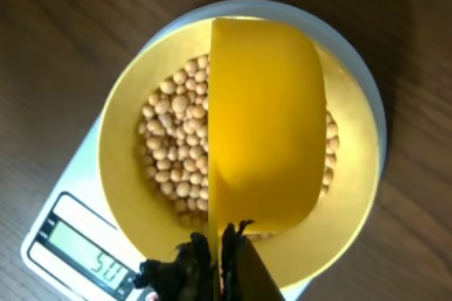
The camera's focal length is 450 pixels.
the bright yellow plastic scoop major axis length:
5.8 centimetres.
gripper opening for the bright yellow plastic scoop:
3.1 centimetres.
the small round pale yellow bowl at (x=304, y=249) distance from the bright yellow plastic scoop at (x=267, y=126):
10.7 centimetres.
